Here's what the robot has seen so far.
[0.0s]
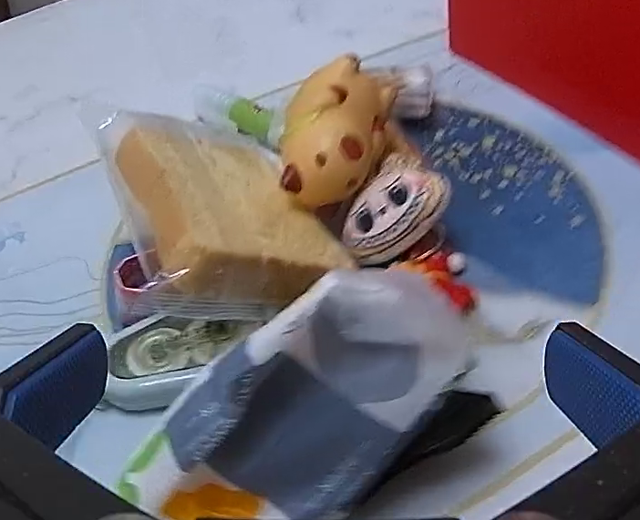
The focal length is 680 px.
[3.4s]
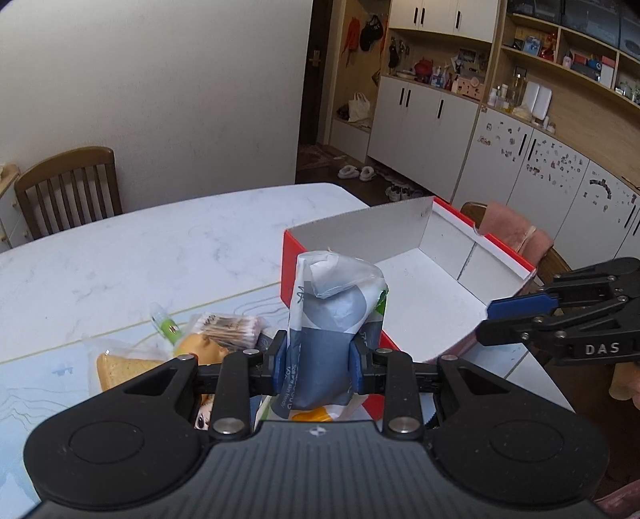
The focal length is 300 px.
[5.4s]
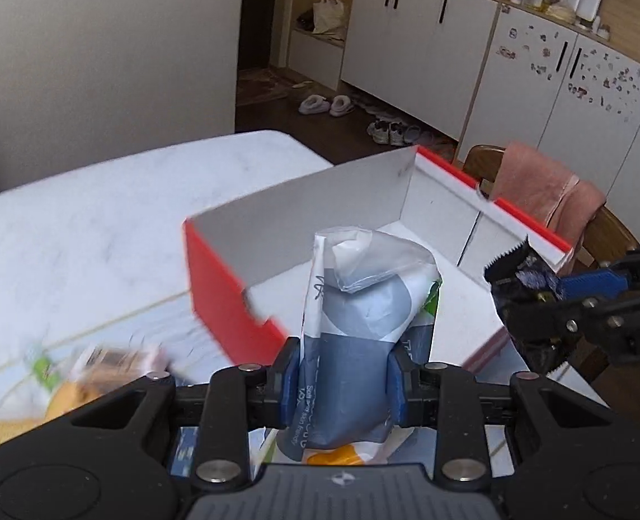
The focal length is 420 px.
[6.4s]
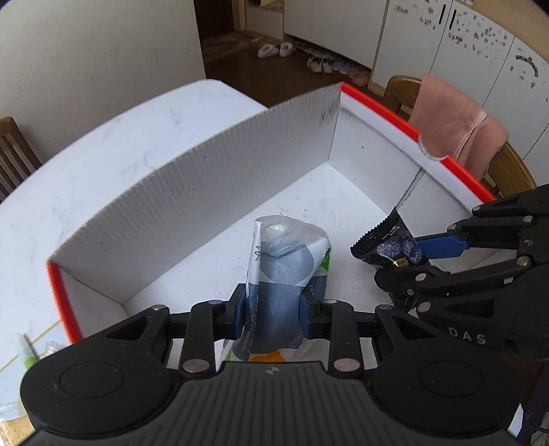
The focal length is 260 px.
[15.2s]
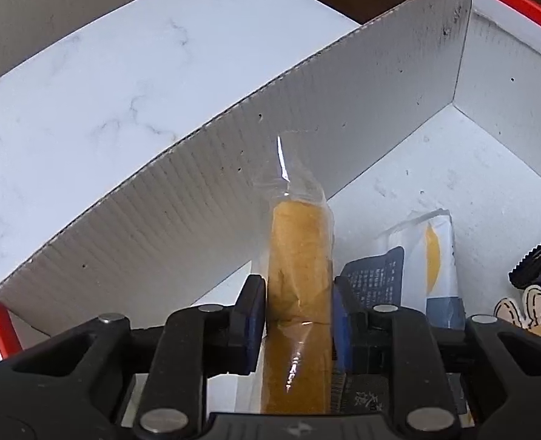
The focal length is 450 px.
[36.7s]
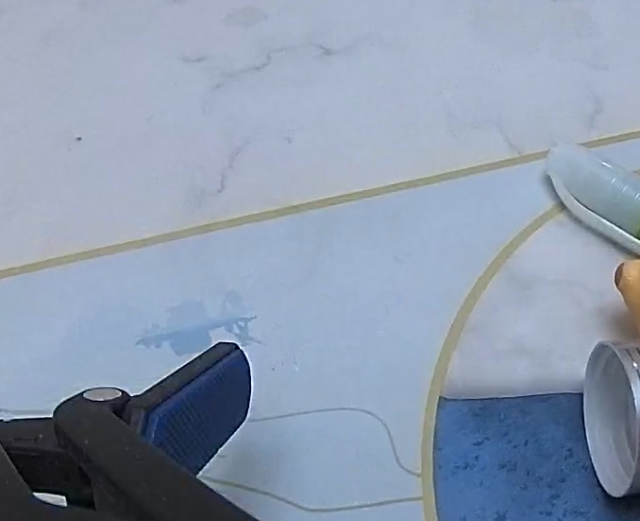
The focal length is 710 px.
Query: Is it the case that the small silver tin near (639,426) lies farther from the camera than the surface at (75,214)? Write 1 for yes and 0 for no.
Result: 0
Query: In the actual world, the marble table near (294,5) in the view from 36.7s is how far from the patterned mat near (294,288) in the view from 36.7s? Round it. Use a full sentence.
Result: The distance from the marble table near (294,5) in the view from 36.7s to the patterned mat near (294,288) in the view from 36.7s is 17 centimetres.
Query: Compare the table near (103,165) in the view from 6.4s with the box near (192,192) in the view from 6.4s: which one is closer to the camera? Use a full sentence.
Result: Of the two, the table near (103,165) in the view from 6.4s and the box near (192,192) in the view from 6.4s, the one nearest the camera is the box.
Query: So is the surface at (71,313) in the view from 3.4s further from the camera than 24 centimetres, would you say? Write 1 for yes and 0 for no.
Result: 1
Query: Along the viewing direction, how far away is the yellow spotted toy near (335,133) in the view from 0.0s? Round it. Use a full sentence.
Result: The camera sees the yellow spotted toy near (335,133) in the view from 0.0s at a depth of 30 centimetres.
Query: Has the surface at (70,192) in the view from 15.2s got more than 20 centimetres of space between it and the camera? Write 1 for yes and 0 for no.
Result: 1
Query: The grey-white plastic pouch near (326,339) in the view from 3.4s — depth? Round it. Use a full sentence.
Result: The estimated depth of the grey-white plastic pouch near (326,339) in the view from 3.4s from the camera is 13 centimetres.
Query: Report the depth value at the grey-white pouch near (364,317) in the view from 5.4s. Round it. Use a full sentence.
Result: The distance from the camera to the grey-white pouch near (364,317) in the view from 5.4s comes out to 13 centimetres.
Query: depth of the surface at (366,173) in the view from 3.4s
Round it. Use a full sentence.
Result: Seen from the camera, the surface at (366,173) in the view from 3.4s lies at a depth of 263 centimetres.
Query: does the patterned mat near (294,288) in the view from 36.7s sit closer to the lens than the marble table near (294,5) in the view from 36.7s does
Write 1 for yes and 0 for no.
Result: 1
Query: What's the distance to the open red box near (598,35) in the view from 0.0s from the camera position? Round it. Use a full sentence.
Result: In camera coordinates, the open red box near (598,35) in the view from 0.0s has a depth of 33 centimetres.
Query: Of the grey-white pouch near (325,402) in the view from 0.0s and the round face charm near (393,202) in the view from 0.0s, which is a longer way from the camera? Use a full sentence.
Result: Checking the grey-white pouch near (325,402) in the view from 0.0s against the round face charm near (393,202) in the view from 0.0s, the farther from the camera turns out to be the round face charm.
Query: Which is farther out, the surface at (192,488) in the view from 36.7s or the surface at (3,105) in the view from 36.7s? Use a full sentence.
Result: Between the surface at (192,488) in the view from 36.7s and the surface at (3,105) in the view from 36.7s, the object deeper in the scene is the surface at (3,105) in the view from 36.7s.
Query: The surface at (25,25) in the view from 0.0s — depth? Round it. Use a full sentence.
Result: The camera is separated from the surface at (25,25) in the view from 0.0s by 59 centimetres.
